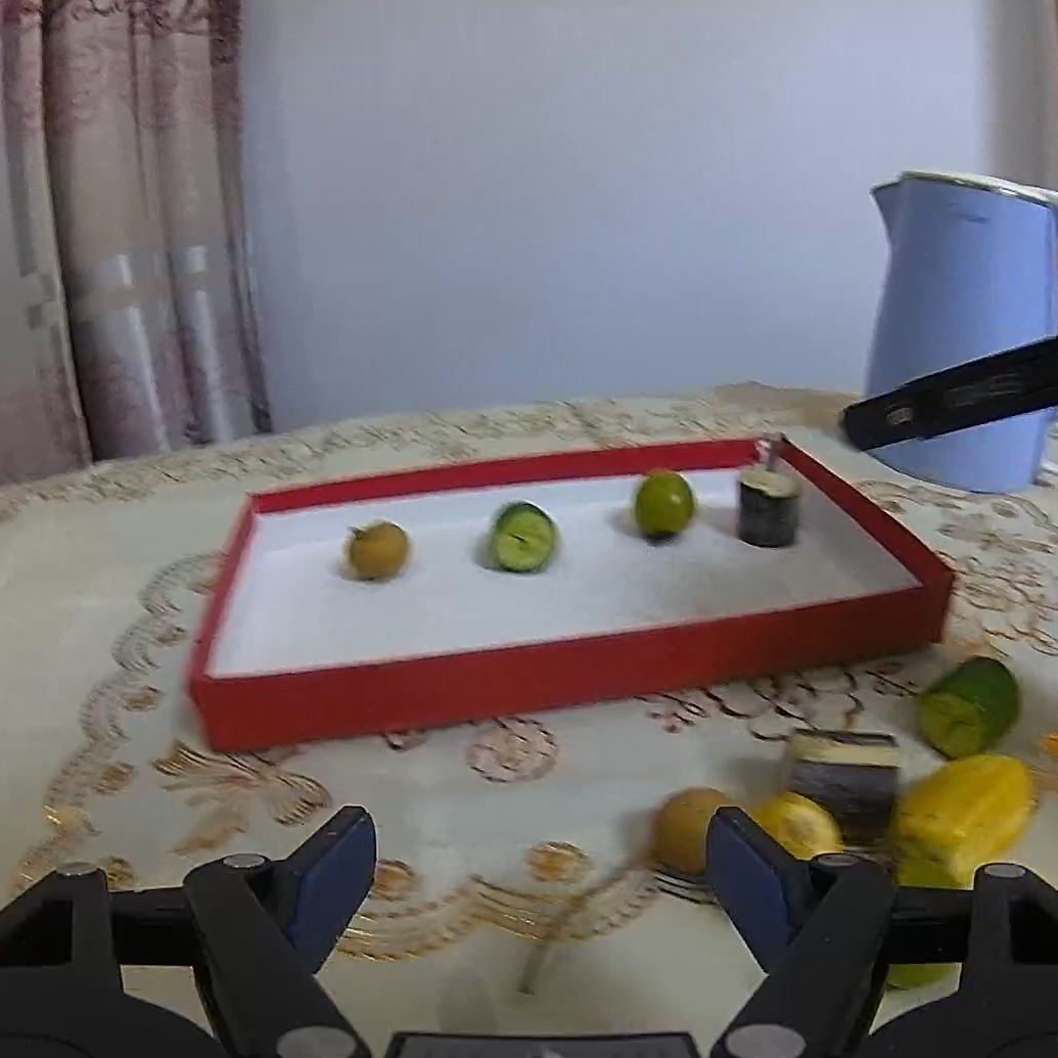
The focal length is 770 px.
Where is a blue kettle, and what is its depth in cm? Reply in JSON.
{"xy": [974, 337], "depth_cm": 44.5}
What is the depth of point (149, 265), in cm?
78.9
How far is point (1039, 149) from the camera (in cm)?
73.5
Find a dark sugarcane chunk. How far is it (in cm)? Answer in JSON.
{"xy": [767, 511], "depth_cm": 38.5}
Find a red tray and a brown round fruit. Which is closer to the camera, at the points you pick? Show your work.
Red tray: pixel (550, 680), depth ~ 27.6 cm
Brown round fruit: pixel (378, 549), depth ~ 36.0 cm
Comparison: 27.6 < 36.0
Closer: red tray
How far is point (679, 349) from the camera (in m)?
1.153
